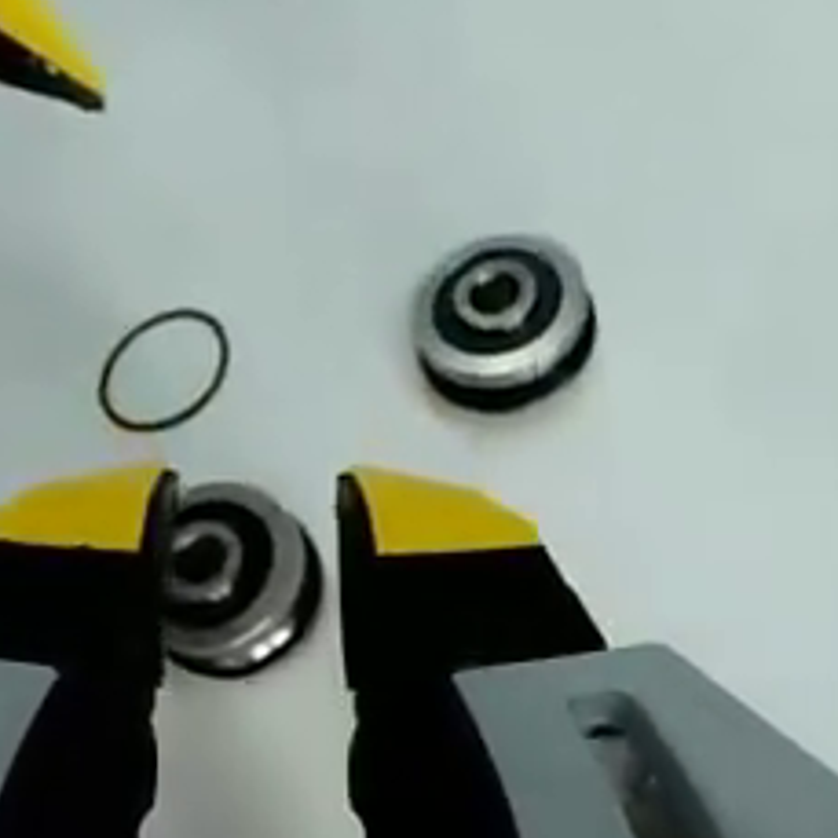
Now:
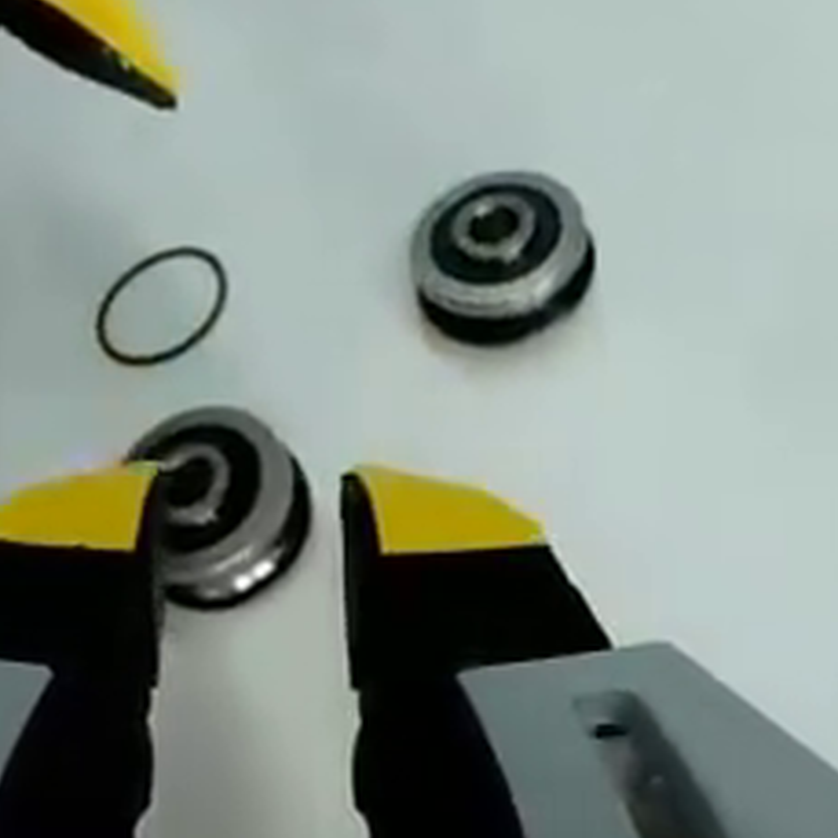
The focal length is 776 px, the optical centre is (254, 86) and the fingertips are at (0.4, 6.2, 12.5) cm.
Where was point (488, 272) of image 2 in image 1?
[491, 342]
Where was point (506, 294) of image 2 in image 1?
[510, 363]
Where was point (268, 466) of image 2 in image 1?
[280, 544]
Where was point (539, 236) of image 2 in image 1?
[541, 303]
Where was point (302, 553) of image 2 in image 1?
[314, 620]
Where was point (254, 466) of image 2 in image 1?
[266, 545]
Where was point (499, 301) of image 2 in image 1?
[503, 371]
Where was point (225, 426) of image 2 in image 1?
[234, 503]
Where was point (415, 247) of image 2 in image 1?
[416, 314]
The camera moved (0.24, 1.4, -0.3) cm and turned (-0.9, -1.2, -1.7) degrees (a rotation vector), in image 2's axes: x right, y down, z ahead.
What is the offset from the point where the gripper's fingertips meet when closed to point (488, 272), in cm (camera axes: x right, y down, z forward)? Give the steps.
Same point in image 1: (491, 342)
Lens distortion: too large to triangulate
Estimated depth: about 16.1 cm
Right of the camera: about 5.1 cm
Down from the camera: about 4.1 cm
Offset = (right, down, depth) - fingertips = (5.1, 4.1, 16.1) - (0.4, 6.2, 12.5) = (4.7, -2.1, 3.6) cm
Between the fingers? no
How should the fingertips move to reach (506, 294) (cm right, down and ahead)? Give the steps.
Same point in image 1: (510, 363)
Lens distortion: too large to triangulate
Estimated depth: about 15.5 cm
Right of the camera: about 5.4 cm
Down from the camera: about 4.4 cm
Offset = (right, down, depth) - fingertips = (5.4, 4.4, 15.5) - (0.4, 6.2, 12.5) = (5.0, -1.8, 3.0) cm
Between the fingers? no
